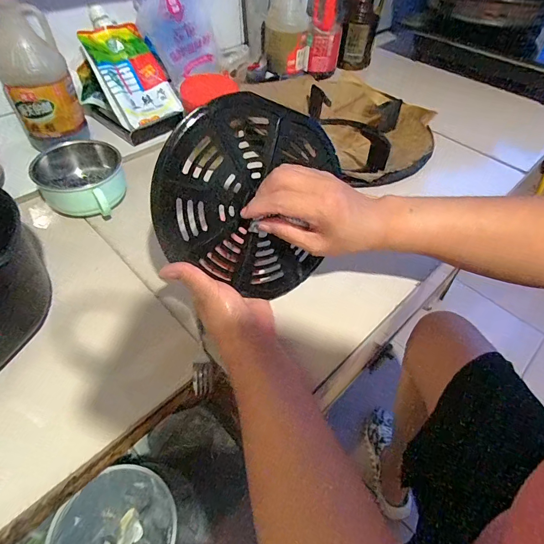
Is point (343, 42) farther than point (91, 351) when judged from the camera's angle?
Yes

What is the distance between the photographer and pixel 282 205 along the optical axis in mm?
300

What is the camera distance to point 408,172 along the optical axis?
22.49 inches

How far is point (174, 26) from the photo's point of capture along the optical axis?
57.0 centimetres

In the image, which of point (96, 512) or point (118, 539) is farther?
point (118, 539)

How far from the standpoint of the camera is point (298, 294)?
0.413 metres

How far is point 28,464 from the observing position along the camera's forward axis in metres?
0.297

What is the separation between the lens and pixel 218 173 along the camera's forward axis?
0.328 m

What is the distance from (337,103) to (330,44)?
0.131m

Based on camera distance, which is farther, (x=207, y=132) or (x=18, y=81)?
(x=18, y=81)

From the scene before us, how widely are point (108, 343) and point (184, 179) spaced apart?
7.36 inches

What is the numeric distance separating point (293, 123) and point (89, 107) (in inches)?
16.69

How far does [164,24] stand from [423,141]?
0.470 metres

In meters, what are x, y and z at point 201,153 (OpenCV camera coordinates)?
(-0.063, -0.106, 0.318)

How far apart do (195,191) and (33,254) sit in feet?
0.669

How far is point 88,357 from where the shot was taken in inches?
13.96

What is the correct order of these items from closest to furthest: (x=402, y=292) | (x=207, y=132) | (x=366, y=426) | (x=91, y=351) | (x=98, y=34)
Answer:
(x=207, y=132), (x=91, y=351), (x=402, y=292), (x=98, y=34), (x=366, y=426)

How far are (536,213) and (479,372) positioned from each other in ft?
1.105

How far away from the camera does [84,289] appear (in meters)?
0.412

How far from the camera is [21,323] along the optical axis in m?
0.367

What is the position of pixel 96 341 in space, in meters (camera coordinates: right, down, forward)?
(-0.181, 0.072, 0.366)

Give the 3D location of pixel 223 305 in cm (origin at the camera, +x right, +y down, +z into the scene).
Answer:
(-4.5, 3.1, 32.8)

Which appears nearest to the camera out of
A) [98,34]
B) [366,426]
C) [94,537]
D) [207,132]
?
[207,132]
